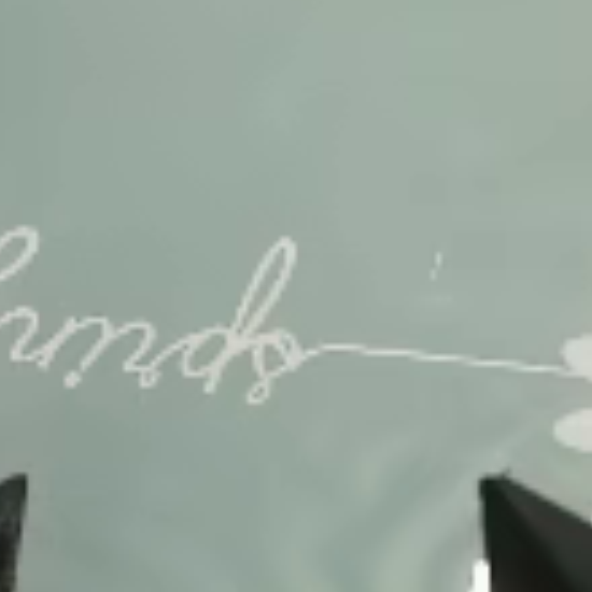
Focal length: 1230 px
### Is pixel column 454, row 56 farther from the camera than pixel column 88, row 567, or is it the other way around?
Pixel column 88, row 567

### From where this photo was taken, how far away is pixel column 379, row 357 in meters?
0.317 m

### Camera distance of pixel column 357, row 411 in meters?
0.323 m

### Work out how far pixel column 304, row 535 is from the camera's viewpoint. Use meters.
0.338 m

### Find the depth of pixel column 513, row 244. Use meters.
0.304 m

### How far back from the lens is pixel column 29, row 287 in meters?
0.317 m

